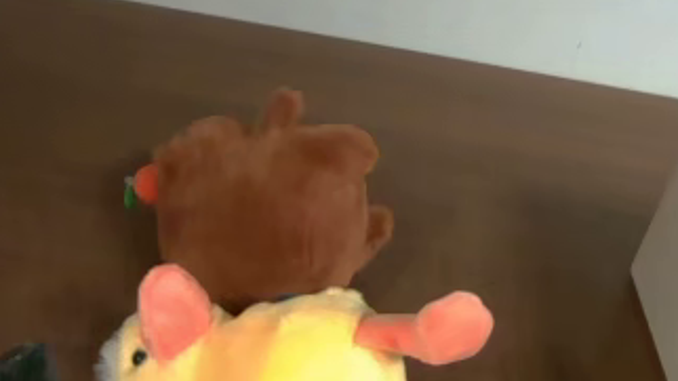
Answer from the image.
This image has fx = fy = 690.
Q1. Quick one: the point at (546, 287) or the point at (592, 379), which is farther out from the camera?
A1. Of the point at (592, 379) and the point at (546, 287), the camera is farther from the point at (546, 287).

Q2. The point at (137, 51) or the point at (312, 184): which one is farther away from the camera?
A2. Comparing how far the point at (137, 51) and the point at (312, 184) are from the camera, the farther is the point at (137, 51).

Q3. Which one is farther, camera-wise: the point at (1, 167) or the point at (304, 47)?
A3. Comparing the point at (1, 167) with the point at (304, 47), the object at greater depth is the point at (304, 47).

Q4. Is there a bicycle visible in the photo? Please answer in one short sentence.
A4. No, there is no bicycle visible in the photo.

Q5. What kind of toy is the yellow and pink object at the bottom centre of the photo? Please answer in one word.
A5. Plush

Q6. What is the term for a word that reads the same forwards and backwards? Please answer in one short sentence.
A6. Such a word is called a palindrome.

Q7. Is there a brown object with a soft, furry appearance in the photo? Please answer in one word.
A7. Yes

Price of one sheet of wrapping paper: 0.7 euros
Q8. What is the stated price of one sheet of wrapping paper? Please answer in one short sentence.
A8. The stated price of one sheet of wrapping paper is 0.7 euros.

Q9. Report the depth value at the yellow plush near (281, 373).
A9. The estimated depth of the yellow plush near (281, 373) from the camera is 228 mm.

